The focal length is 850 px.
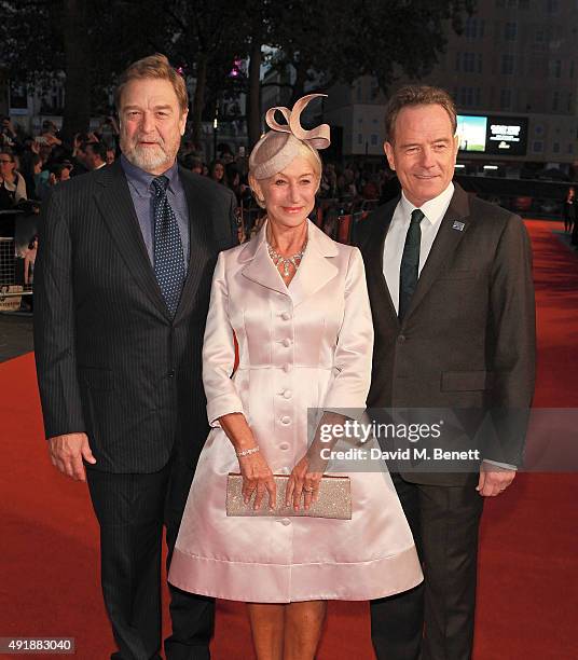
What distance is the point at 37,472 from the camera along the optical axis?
5.59m

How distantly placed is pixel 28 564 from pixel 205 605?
1.48 m

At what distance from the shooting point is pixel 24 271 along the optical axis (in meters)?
10.5

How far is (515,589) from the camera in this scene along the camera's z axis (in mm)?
4141

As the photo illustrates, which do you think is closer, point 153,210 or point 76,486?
point 153,210

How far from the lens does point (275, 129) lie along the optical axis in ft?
8.66

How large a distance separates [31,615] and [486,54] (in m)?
66.1

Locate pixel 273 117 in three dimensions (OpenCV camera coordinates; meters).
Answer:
(-0.05, -0.68, 2.72)

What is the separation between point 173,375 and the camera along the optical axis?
2980mm

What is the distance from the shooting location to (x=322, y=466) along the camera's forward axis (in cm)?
264

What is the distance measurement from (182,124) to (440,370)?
1258 mm

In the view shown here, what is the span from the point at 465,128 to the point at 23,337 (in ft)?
178

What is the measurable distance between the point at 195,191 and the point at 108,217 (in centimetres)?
36

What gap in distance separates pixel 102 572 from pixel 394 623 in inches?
42.5

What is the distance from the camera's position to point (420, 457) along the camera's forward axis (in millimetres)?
2861

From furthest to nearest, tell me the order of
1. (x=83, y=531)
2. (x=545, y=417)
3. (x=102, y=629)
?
(x=545, y=417)
(x=83, y=531)
(x=102, y=629)

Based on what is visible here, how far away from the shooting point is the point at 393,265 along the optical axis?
286 cm

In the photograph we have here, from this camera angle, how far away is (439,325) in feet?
9.14

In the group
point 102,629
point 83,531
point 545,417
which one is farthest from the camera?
point 545,417

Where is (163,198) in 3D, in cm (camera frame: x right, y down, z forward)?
(-45, -46, 300)

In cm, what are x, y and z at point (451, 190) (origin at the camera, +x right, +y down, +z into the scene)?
(55, -47, 285)

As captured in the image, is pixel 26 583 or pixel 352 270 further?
pixel 26 583
